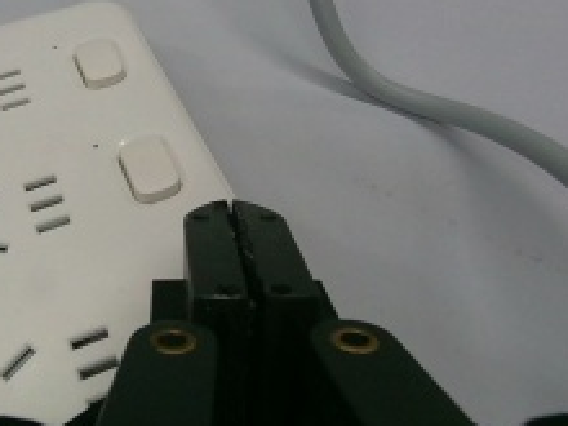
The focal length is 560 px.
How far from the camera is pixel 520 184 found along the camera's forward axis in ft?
0.570

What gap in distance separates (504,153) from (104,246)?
0.124 meters

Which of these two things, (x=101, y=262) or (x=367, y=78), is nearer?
(x=101, y=262)

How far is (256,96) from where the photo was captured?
186 millimetres

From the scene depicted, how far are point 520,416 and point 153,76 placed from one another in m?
0.119

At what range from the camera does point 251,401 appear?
7.8 cm

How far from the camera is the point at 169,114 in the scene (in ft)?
0.457

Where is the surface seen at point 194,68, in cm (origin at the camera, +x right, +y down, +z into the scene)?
(-3.1, -5.0, 19.2)

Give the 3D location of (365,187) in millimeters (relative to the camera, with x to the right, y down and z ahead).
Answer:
(22, -7, 168)

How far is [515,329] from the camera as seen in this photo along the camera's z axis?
0.147 metres

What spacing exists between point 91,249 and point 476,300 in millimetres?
95

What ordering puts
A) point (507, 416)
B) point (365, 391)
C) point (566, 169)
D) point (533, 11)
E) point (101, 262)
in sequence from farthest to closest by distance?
point (533, 11) > point (566, 169) > point (507, 416) > point (101, 262) > point (365, 391)

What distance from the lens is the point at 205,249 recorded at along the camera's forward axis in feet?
0.285

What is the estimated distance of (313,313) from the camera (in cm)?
7.7

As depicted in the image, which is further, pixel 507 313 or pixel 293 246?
pixel 507 313

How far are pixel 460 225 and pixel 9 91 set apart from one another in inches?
5.01

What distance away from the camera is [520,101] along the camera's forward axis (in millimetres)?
194

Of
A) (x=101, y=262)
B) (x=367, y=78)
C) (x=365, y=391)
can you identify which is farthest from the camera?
(x=367, y=78)

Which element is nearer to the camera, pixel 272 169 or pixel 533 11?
pixel 272 169

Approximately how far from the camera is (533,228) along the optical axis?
0.165 m

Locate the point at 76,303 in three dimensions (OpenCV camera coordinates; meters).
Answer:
(-0.041, 0.018, 0.107)

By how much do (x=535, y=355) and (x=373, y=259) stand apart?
0.138 ft

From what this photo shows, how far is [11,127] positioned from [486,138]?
0.138 m
